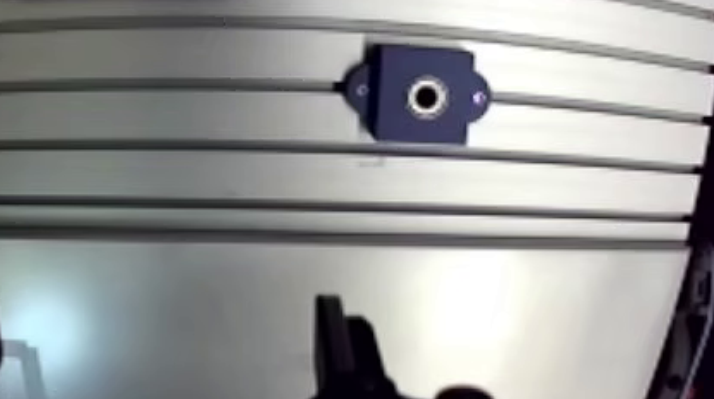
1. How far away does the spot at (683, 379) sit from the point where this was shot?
63.6 centimeters.
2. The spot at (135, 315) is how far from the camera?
54.7 centimeters.
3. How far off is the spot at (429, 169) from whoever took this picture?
55.3 centimeters.
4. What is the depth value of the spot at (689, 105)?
56.7 centimeters.
